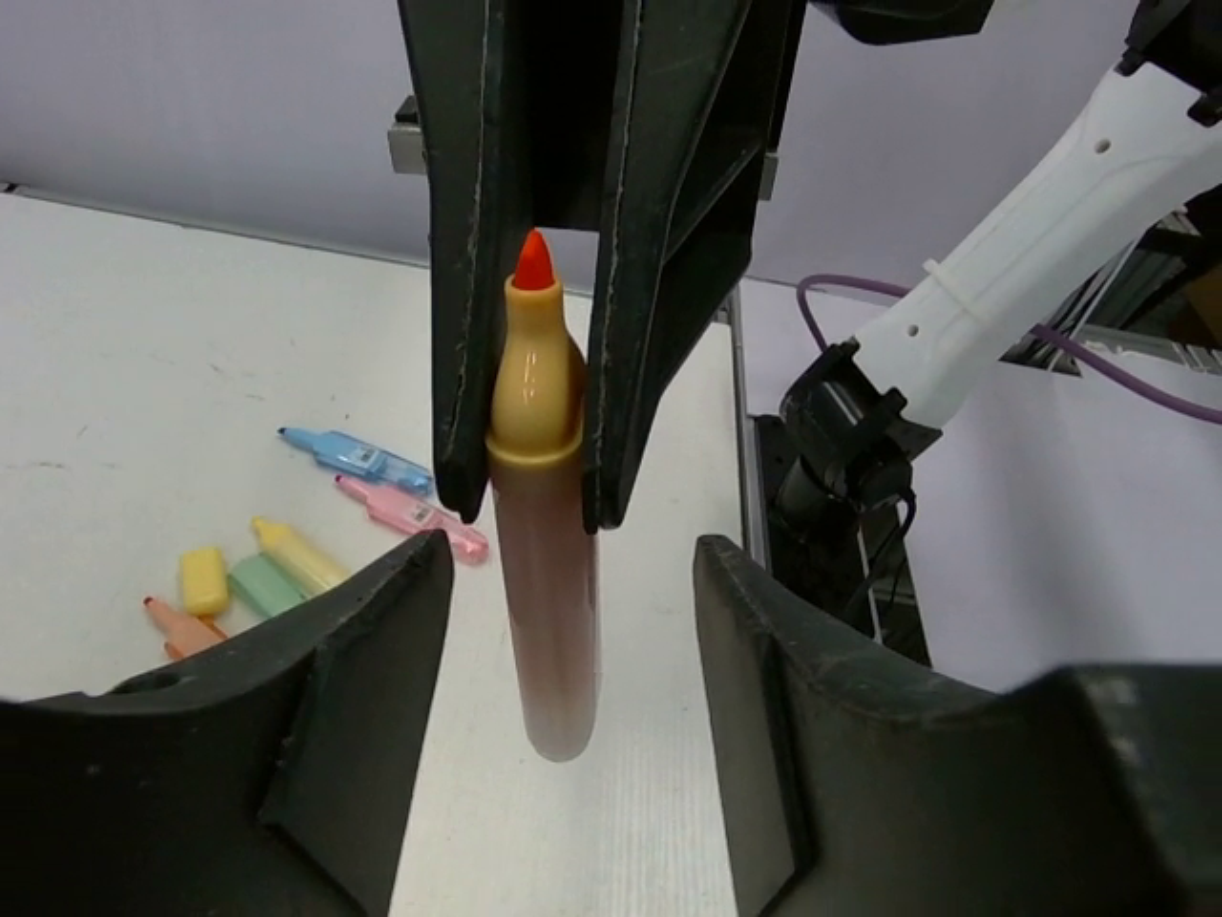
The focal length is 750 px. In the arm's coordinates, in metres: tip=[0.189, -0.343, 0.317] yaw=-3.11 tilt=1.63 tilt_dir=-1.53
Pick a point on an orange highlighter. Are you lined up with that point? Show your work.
Orange highlighter: pixel (548, 554)
Going straight down, the gripper lands at: (569, 549)
Gap right in the image ≈ -0.007 m
Gap up in the image ≈ -0.022 m
Image right, in the arm's axes = (cos(yaw), sin(yaw)) = (cos(-3.11), sin(-3.11)) = (-1.000, -0.032)
Image up, in the arm's axes = (-sin(yaw), cos(yaw)) = (0.032, -1.000)
Move = gap right × image right + gap up × image up = -0.007 × (-1.000, -0.032) + (-0.022) × (0.032, -1.000) = (0.006, 0.022) m
New position = tip + move = (0.189, -0.343) + (0.006, 0.022) = (0.195, -0.321) m
Distance to move = √(0.006² + 0.022²) = 0.023 m
Lined up (within 0.02 m)? 0.023 ≥ 0.02, so no
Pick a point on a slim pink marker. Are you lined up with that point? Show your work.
Slim pink marker: pixel (392, 507)
Going straight down, the gripper lands at: (569, 549)
Gap right in the image ≈ -0.091 m
Gap up in the image ≈ 0.227 m
Image right, in the arm's axes = (cos(yaw), sin(yaw)) = (cos(-3.11), sin(-3.11)) = (-1.000, -0.032)
Image up, in the arm's axes = (-sin(yaw), cos(yaw)) = (0.032, -1.000)
Move = gap right × image right + gap up × image up = -0.091 × (-1.000, -0.032) + 0.227 × (0.032, -1.000) = (0.098, -0.224) m
New position = tip + move = (0.189, -0.343) + (0.098, -0.224) = (0.287, -0.567) m
Distance to move = √(0.098² + (-0.224)²) = 0.244 m
Lined up (within 0.02 m)? 0.244 ≥ 0.02, so no
